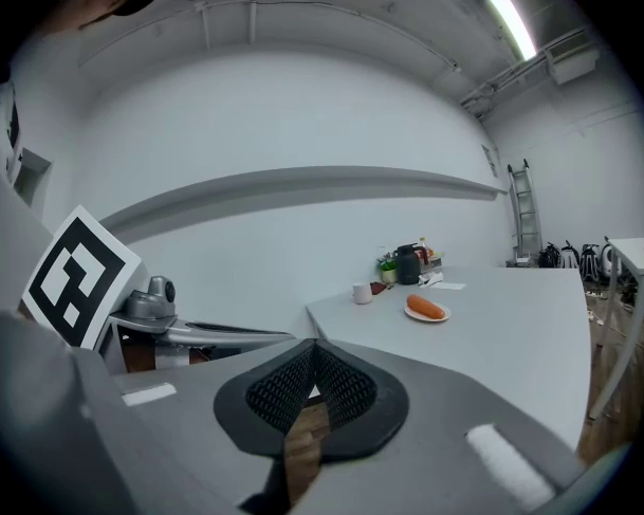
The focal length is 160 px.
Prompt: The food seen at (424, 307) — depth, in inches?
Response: 18.3

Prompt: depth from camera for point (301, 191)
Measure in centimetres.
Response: 89.5

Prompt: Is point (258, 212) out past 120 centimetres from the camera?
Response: no

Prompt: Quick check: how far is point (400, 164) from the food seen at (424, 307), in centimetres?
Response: 95.4

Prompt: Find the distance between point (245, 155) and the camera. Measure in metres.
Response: 0.672

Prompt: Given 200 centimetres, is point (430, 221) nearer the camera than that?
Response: yes

